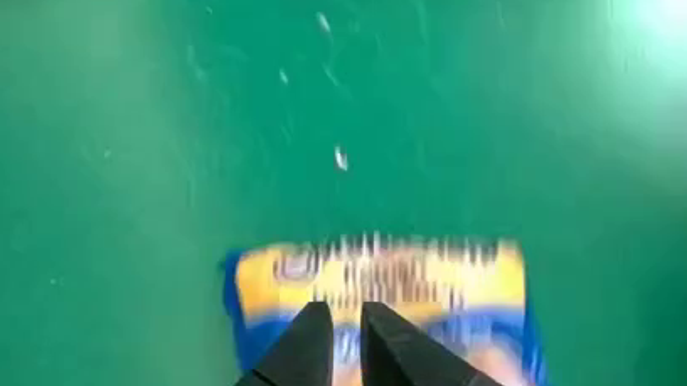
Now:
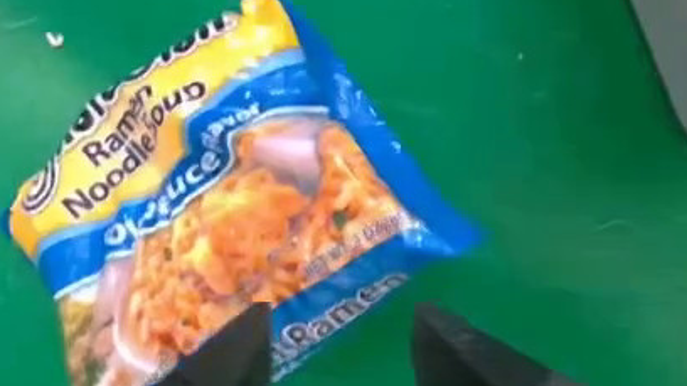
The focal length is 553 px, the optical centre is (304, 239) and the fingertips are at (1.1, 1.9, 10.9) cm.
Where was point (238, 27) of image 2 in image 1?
[495, 269]
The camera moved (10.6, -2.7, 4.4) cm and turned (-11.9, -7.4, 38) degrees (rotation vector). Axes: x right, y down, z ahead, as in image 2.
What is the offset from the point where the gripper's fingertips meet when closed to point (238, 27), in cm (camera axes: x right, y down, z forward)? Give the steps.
Same point in image 1: (495, 269)
Lens distortion: small
Corrected for the turn = (495, 269) rotated by (11.9, 7.4, -38) degrees = (519, 0)
Disparity in x = 519 − 238 = 281 px
Pixels from centre = 519 − 304 = 215 px
Depth = (focal length × move right − pixels from centre × move ahead) / disparity = (553 × 10.6 − 215 × 4.4) / 281 = (5861.8 − 946) / 281 = 4915.8 / 281 = 17.5 cm
Right of the camera = (x − centre x) × depth / focal length = (238 − 304) × 17.5 / 553 = -2.1 cm
Down from the camera = (y − centre y) × depth / focal length = (27 − 239) × 17.5 / 553 = -6.7 cm
From the fingertips = (right, down, depth) − fingertips = (-2.1, -6.7, 17.5) − (1.1, 1.9, 10.9) = (-3.2, -8.6, 6.6) cm
Would the fingertips close on that exact spot? no
